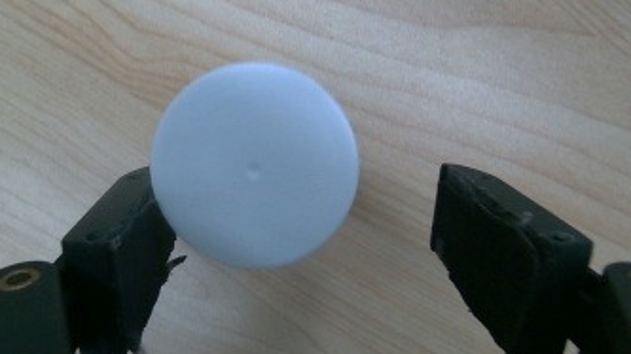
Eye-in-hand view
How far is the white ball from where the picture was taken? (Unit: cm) Depth: 7.8 centimeters.
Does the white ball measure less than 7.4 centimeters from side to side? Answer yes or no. Yes.
